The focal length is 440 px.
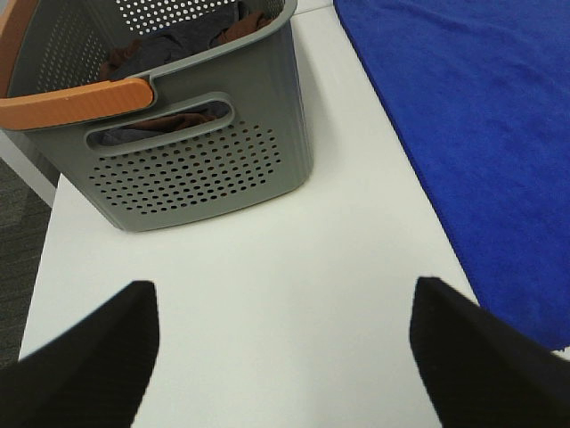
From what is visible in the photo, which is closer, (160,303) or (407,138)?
(160,303)

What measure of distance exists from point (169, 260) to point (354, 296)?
0.189 meters

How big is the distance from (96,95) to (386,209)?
0.275 meters

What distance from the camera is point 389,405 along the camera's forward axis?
324mm

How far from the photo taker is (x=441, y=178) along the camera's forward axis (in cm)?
44.1

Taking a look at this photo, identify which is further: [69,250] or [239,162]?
[69,250]

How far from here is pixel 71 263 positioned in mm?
468

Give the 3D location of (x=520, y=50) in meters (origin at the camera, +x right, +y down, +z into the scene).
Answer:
(0.288, -0.175, 0.539)

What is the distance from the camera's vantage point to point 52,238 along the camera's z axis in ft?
1.626

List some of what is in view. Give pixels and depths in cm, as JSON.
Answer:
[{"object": "grey basket", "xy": [191, 169], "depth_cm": 40.1}, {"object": "orange handle", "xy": [71, 100], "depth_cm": 31.4}]

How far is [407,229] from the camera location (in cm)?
41.3

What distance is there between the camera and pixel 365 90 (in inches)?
21.55

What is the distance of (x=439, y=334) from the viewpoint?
0.337 ft

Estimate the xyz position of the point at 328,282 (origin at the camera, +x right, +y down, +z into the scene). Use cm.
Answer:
(4.0, 7.9, 39.5)

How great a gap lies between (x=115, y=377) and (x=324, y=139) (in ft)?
1.432

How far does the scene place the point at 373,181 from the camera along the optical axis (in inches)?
17.99

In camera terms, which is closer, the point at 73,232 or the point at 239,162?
the point at 239,162

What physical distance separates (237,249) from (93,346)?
1.165ft
